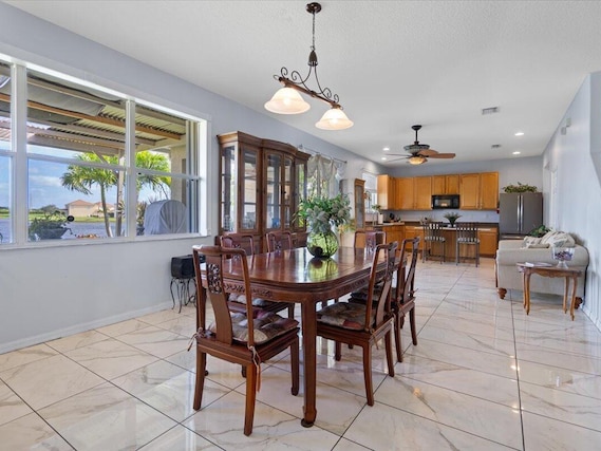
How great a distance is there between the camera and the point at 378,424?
1.70 m

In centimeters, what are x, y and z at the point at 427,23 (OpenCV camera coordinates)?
(106, -169, 264)

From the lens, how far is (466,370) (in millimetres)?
2285

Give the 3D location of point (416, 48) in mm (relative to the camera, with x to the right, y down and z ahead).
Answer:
(1108, -1692, 3018)

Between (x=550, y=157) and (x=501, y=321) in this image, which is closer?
(x=501, y=321)

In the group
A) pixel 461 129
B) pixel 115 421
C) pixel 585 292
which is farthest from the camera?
pixel 461 129

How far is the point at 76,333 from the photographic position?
2.97 metres

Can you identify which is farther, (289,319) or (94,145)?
(94,145)

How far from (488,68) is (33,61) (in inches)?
171

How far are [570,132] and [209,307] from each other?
5.44 meters

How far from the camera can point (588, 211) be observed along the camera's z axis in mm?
3542

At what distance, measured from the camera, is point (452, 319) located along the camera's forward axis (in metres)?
3.41

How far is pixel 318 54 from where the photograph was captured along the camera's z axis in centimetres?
317

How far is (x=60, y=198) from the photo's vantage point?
9.82ft

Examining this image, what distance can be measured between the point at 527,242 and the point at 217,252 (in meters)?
4.85

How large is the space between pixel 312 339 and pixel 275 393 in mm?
608

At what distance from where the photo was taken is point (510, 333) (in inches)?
119

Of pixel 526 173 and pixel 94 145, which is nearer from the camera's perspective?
pixel 94 145

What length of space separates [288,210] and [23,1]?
3510mm

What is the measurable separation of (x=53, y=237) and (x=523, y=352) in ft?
13.8

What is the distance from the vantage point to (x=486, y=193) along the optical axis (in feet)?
28.1

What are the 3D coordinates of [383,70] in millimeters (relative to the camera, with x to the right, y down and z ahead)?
(921, -1714, 3499)

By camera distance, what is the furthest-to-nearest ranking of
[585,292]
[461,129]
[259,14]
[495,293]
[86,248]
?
[461,129] > [495,293] > [585,292] > [86,248] > [259,14]
